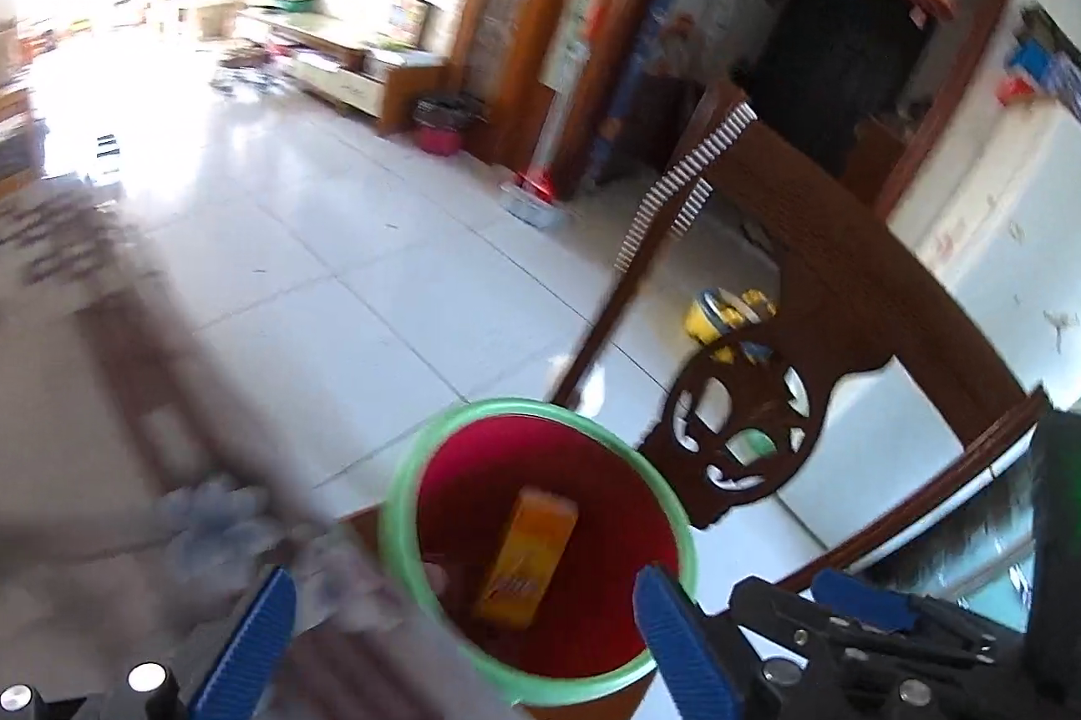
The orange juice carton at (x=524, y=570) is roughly 56 millimetres across.
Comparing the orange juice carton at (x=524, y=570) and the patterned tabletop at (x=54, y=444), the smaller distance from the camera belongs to the patterned tabletop.
